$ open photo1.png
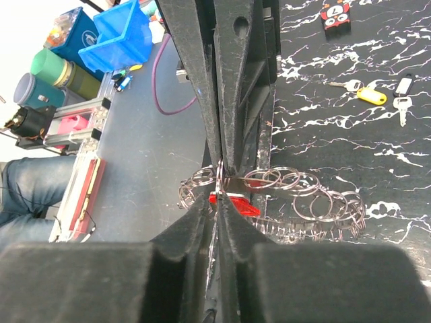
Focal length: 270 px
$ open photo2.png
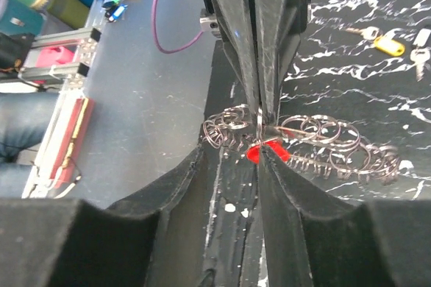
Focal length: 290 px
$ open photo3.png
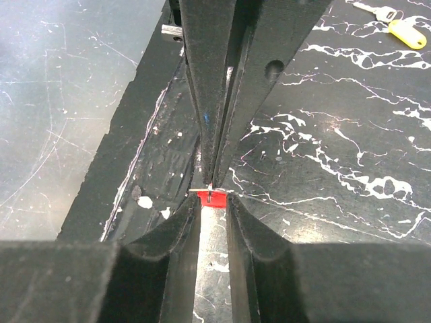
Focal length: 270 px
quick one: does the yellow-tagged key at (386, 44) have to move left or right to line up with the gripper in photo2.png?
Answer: left
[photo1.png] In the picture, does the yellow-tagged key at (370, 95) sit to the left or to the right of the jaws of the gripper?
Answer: right
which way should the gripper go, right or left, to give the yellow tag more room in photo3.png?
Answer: left
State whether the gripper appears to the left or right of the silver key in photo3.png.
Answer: left
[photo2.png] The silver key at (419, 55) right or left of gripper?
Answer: right
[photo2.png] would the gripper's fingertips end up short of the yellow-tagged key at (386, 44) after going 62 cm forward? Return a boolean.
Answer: False
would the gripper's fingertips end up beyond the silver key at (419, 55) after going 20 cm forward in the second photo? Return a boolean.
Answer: False
